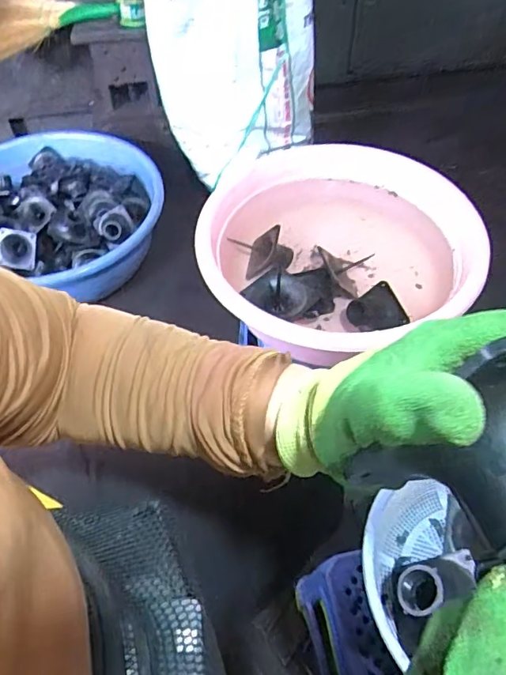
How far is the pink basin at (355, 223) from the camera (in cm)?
85.3
